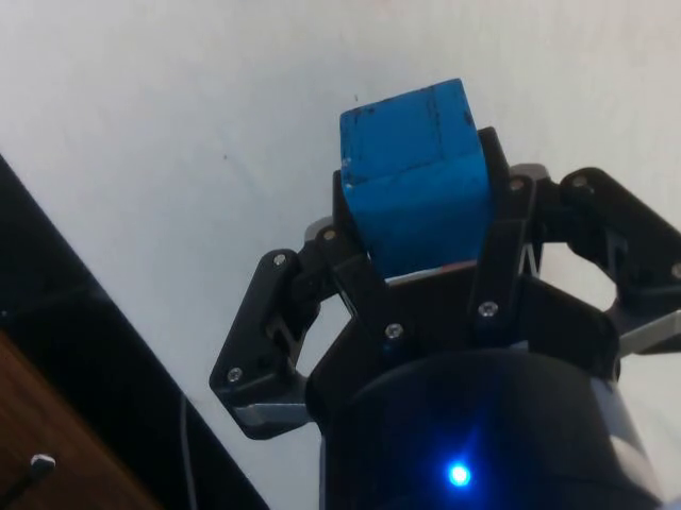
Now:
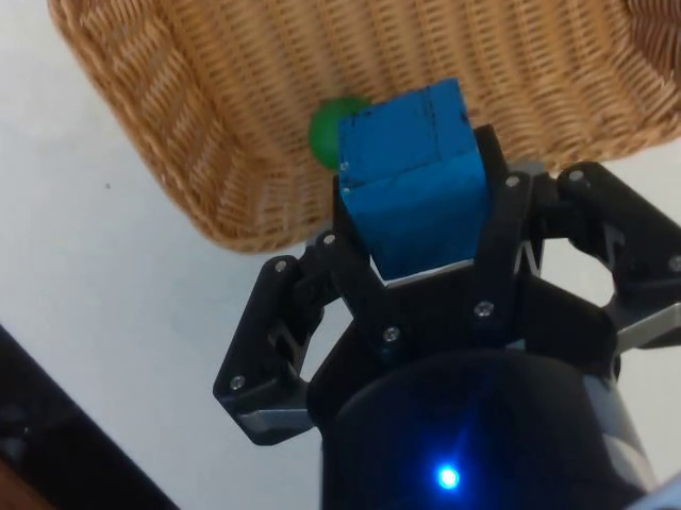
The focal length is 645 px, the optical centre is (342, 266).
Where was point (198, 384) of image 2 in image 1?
[171, 185]
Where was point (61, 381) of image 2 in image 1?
[19, 170]
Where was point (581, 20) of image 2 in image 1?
out of view
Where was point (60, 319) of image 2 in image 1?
[18, 84]
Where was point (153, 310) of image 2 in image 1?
[123, 80]
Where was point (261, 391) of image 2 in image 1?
moved
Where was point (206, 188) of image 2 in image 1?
out of view
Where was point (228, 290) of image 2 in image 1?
[209, 57]
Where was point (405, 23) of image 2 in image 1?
out of view
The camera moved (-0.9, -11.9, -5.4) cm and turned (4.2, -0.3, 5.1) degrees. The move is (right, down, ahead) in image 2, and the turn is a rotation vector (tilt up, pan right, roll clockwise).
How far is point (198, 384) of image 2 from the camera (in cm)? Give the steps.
Match in image 1: (171, 185)
Lens distortion: small
Without the rotation = (171, 185) rotated by (-4.2, 0.3, -5.1) degrees = (171, 248)
Parallax in y = 248 − 384 = -136 px
Pixels from centre = 248 − 266 = -18 px
Depth = (focal length × move down − pixels from centre × move ahead) ÷ parallax = (645 × (-11.9) − (-18) × (-5.4)) ÷ (-136) = (-7675.5 − 97.2) ÷ (-136) = -7772.7 ÷ (-136) = 57.2 cm
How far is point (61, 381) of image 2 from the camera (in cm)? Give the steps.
Match in image 1: (19, 170)
Lens distortion: small
Without the rotation = (19, 170) rotated by (-4.2, 0.3, -5.1) degrees = (20, 247)
Parallax in y = 247 − 381 = -134 px
Pixels from centre = 247 − 266 = -19 px
Depth = (focal length × move down − pixels from centre × move ahead) ÷ parallax = (645 × (-11.9) − (-19) × (-5.4)) ÷ (-134) = (-7675.5 − 102.6) ÷ (-134) = -7778.1 ÷ (-134) = 58.0 cm
